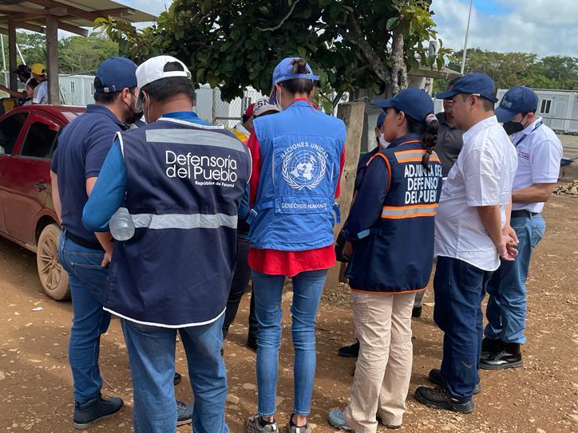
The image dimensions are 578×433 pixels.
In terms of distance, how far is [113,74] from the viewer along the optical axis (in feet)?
9.87

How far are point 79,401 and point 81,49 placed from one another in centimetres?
5874

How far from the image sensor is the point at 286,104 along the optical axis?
3181mm

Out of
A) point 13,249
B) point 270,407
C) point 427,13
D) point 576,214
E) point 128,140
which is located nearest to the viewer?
point 128,140

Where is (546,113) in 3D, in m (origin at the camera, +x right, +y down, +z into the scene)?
(15.65, -6.23, 37.19)

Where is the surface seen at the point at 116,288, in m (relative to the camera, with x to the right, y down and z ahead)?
(-0.72, 0.30, 2.47)

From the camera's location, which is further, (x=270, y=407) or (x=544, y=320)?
(x=544, y=320)

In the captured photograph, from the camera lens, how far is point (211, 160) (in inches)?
97.5

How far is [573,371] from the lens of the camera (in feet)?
14.2

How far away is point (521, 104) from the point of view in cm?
425

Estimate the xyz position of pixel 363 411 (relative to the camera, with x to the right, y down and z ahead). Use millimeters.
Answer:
(414, 1083, 3273)

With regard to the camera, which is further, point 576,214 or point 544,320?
point 576,214

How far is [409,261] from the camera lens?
10.4ft

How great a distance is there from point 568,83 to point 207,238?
59.3 metres

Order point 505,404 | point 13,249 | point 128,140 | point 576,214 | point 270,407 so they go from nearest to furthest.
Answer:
point 128,140, point 270,407, point 505,404, point 13,249, point 576,214

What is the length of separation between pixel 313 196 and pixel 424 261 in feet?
2.41

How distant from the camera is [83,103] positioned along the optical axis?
79.4ft

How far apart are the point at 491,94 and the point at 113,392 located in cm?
285

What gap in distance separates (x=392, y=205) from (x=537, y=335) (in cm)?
266

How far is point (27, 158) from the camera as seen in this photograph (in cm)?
531

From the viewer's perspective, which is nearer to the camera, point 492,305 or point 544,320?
point 492,305

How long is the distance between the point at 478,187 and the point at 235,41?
2708mm

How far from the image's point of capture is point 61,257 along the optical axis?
118 inches
